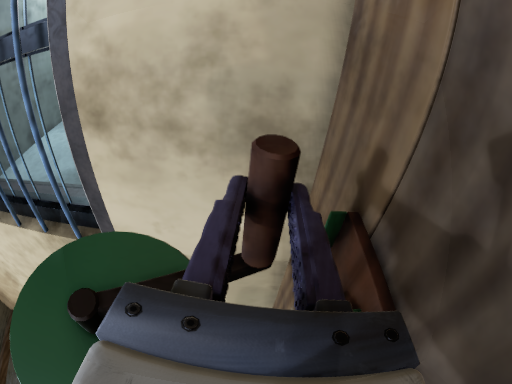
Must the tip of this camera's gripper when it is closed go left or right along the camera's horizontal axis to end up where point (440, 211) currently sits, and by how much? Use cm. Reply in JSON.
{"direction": "right", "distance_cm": 11.5}

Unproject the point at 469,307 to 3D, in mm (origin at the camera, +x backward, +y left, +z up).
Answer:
(-95, -122, -66)

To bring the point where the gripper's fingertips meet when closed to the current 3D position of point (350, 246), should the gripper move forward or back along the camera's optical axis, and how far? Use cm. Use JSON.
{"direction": "forward", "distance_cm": 7.3}

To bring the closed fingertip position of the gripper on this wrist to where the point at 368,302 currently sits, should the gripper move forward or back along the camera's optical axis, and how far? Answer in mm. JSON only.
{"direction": "forward", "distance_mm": 20}

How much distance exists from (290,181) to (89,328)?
17.4cm

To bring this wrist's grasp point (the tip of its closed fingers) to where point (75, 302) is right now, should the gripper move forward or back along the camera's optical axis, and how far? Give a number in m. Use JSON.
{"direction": "back", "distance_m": 0.036}

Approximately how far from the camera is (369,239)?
22.6 centimetres

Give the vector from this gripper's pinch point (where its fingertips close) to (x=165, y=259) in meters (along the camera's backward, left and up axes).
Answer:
(-0.042, 0.090, -0.062)

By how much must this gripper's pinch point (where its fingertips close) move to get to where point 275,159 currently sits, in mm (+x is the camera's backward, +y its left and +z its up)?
(46, -1, 15)

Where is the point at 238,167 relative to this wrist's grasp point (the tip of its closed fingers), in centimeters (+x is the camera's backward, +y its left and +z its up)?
(-29.1, 4.0, 4.4)

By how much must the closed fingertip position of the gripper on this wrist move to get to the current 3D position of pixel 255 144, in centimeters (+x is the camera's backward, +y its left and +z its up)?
(4.0, 0.8, 2.4)

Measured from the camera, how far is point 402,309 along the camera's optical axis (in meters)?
0.158

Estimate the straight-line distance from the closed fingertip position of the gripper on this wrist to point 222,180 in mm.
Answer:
318

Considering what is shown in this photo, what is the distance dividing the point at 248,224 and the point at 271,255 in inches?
1.34

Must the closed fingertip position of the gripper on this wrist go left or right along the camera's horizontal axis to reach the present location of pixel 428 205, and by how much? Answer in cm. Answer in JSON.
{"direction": "right", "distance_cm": 11.4}

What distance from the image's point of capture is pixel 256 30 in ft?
1.013

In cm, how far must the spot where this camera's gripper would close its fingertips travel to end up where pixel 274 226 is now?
2.7

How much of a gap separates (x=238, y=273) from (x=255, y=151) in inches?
3.83

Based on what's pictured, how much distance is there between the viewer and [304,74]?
13.84 inches

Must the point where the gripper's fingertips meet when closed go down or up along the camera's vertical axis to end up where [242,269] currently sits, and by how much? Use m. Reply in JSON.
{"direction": "down", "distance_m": 0.059}
